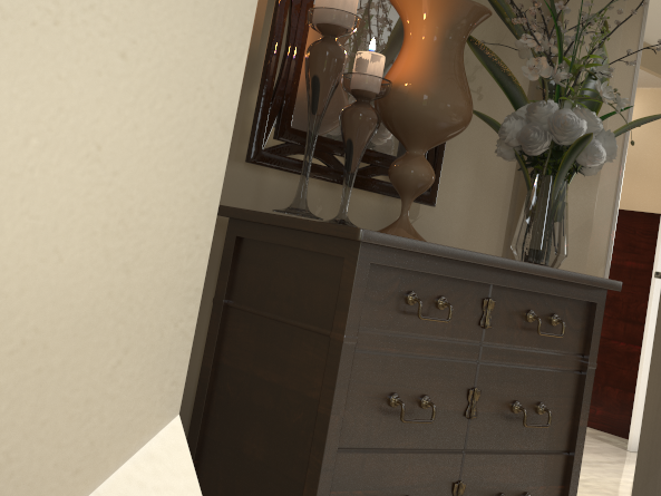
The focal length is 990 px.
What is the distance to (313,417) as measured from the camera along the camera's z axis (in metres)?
1.78

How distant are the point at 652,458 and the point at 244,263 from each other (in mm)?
1672

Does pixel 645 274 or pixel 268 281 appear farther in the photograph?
pixel 645 274

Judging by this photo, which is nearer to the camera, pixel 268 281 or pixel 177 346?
pixel 177 346

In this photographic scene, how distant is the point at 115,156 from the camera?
0.46 m

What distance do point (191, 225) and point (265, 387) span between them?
4.63ft

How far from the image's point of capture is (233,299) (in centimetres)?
198

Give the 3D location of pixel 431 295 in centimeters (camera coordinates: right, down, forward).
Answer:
(19, 9, 189)

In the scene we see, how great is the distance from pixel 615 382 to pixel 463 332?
423 cm

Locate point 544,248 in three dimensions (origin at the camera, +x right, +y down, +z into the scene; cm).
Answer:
(46, 0, 221)

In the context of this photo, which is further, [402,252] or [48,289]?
[402,252]

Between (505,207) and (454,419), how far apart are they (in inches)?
35.2

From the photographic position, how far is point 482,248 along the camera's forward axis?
8.77ft

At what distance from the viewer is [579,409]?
2246 mm

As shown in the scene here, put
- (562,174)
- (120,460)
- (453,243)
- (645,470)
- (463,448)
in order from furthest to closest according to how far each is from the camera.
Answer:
(645,470)
(453,243)
(562,174)
(463,448)
(120,460)

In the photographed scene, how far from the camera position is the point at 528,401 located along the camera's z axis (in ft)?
7.00

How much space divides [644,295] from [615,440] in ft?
2.70

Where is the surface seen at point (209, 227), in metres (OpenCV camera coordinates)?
(-0.06, -0.01, 0.50)

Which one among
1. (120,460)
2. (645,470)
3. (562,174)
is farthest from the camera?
(645,470)

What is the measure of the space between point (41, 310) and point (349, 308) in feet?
4.26

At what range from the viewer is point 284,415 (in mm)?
1833

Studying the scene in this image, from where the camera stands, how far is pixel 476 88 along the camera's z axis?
2.59m

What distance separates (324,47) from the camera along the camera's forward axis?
192 centimetres
